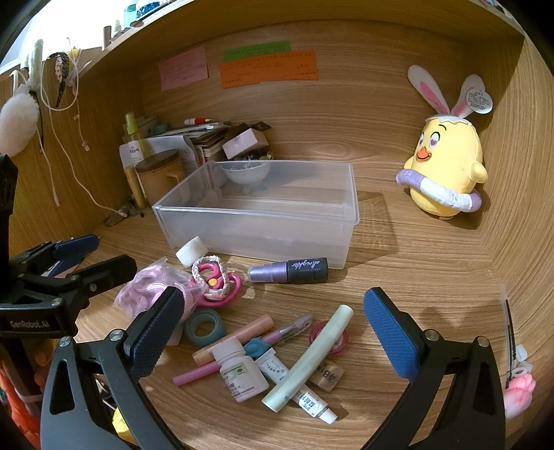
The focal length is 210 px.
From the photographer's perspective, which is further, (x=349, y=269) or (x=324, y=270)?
(x=349, y=269)

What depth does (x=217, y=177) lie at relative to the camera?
0.393 m

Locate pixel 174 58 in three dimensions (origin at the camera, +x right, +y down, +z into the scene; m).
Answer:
(-0.239, -0.415, 0.352)

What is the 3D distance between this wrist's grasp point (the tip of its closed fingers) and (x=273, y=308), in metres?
0.094

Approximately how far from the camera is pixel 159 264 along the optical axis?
22.5 cm

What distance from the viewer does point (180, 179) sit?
317 millimetres

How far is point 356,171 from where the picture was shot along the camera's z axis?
42.6 centimetres

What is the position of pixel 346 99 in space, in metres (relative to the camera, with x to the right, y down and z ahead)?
(0.142, -0.251, 0.342)

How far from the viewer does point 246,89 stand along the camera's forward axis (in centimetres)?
38.0

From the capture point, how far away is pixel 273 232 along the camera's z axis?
23.3 centimetres

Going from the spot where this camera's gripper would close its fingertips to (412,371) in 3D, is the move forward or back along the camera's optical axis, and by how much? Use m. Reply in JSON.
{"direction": "back", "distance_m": 0.076}

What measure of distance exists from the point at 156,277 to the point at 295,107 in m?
0.389

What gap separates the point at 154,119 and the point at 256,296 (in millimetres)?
525

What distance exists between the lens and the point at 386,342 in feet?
0.251

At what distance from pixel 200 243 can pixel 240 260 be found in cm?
5.5

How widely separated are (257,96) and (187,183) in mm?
240

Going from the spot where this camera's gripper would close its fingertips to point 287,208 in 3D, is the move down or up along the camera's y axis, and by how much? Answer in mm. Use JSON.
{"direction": "up", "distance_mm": 72}

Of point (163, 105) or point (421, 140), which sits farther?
point (163, 105)

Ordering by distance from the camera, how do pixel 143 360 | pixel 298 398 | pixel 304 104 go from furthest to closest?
pixel 304 104
pixel 298 398
pixel 143 360

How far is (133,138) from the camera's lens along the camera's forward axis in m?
0.329

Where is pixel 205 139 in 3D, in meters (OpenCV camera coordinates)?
(-0.129, -0.173, 0.371)

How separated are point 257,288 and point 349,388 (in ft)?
0.480

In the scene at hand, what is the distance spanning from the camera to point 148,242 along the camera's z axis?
324 millimetres

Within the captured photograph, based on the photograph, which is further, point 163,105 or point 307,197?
point 163,105

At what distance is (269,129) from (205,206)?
214 mm

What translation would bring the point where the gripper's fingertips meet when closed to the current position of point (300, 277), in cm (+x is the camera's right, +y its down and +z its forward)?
(2.8, 1.5, 9.1)

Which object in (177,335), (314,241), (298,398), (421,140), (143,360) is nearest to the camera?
(143,360)
